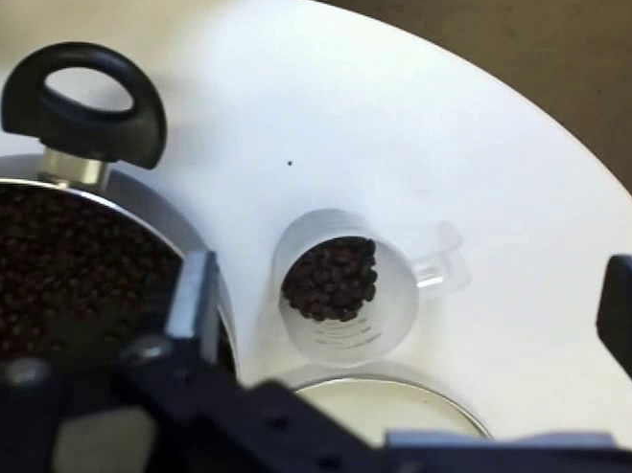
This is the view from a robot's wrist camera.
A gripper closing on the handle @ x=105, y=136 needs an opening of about 8.0cm.
